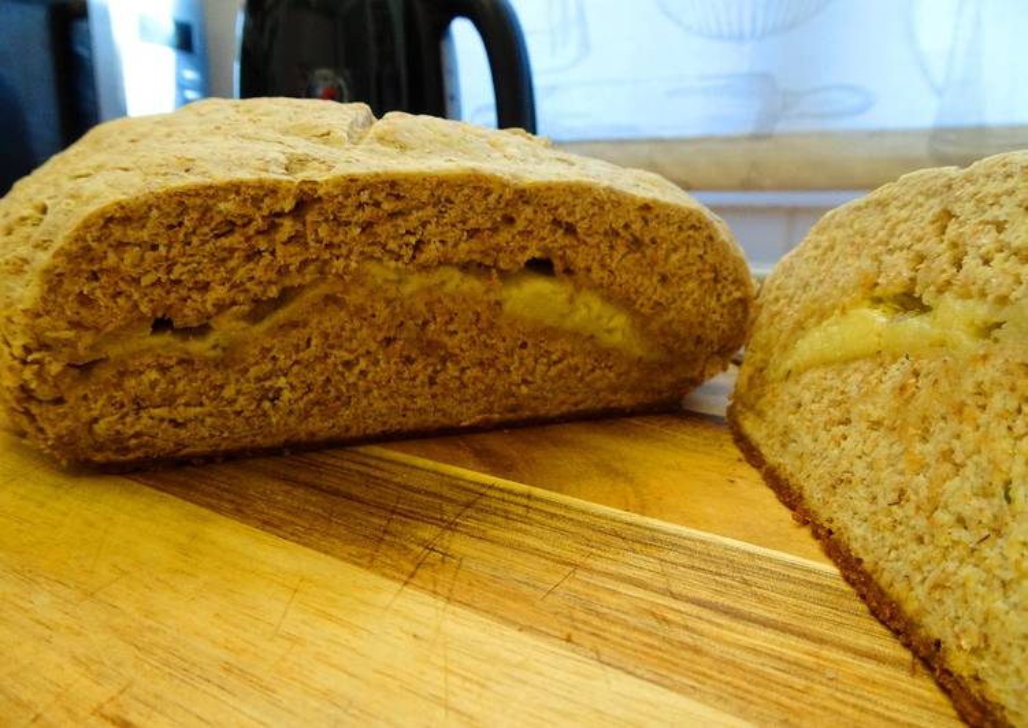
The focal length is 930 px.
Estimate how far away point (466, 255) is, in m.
0.216
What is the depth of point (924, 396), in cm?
16.9
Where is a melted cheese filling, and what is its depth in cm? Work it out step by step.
Pixel: (404, 283)
Endpoints: (80, 361), (622, 308)
Apparent span = sqrt((622 - 80)**2 + (361 - 308)**2) = 545 px
True span ~ 13.0 cm
Distance from the camera = focal length * true span / apparent span = 930 * 13.0 / 545 = 22.2 cm
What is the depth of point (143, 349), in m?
0.206
